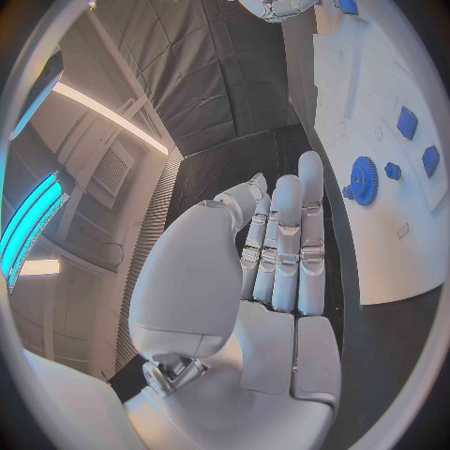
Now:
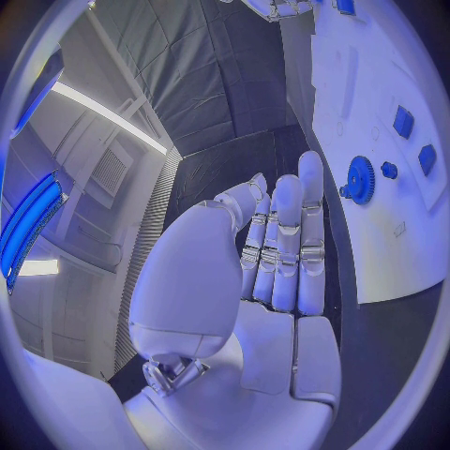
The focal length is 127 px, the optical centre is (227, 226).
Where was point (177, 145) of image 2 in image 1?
[179, 145]
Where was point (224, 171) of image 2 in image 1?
[226, 171]
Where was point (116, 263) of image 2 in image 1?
[117, 263]
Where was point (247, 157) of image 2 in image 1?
[248, 157]
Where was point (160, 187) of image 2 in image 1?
[162, 187]
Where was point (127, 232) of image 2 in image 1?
[129, 232]
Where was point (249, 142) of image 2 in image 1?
[251, 142]
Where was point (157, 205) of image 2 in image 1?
[158, 205]
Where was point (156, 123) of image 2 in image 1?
[157, 123]
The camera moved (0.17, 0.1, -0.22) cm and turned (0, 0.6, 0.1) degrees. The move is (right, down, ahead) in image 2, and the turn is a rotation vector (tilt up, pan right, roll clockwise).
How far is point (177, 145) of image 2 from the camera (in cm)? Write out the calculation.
Same point in image 1: (179, 145)
Lens distortion: too large to triangulate
Depth by eye ≈ 130.3 cm
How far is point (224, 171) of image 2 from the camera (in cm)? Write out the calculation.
Same point in image 1: (226, 171)
Lens distortion: too large to triangulate
Depth by eye ≈ 106.7 cm
